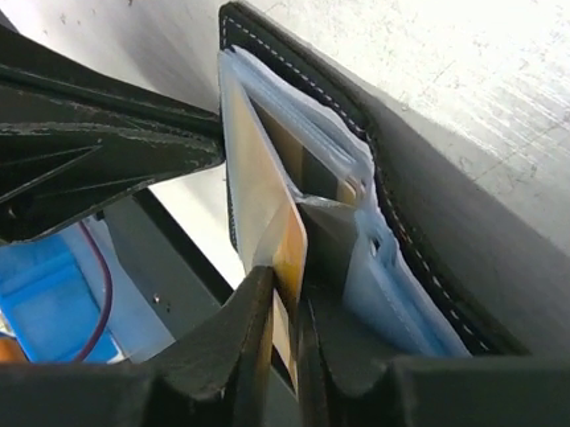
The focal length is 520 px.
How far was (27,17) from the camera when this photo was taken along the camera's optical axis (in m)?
0.333

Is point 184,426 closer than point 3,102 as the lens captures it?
Yes

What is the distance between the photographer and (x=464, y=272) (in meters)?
0.112

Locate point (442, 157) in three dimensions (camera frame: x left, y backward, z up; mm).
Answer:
(-31, -102, 11)

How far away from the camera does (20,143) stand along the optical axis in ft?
0.496

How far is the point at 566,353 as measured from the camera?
3.89 inches

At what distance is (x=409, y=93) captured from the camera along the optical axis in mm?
101

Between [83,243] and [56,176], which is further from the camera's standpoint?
[83,243]

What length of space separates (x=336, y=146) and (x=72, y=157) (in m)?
0.085

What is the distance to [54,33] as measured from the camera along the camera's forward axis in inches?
11.65

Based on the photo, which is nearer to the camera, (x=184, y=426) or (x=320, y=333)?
(x=184, y=426)

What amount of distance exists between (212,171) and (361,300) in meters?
0.106

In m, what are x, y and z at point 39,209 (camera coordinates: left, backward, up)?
(0.083, -0.177, 0.001)

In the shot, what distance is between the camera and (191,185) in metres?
0.228

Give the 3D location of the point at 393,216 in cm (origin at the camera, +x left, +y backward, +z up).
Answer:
(-2.2, -10.6, -0.1)

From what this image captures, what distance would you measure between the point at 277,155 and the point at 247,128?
12 millimetres

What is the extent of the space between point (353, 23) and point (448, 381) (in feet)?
0.286

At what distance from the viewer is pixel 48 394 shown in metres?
0.032

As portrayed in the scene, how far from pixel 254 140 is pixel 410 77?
0.054 m

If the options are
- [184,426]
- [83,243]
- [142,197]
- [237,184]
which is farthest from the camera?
[83,243]

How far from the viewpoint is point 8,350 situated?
232.9 centimetres

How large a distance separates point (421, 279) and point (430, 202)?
18 millimetres

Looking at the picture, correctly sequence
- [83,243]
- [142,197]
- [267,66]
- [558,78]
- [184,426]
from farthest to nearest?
[83,243] > [142,197] > [267,66] > [558,78] > [184,426]
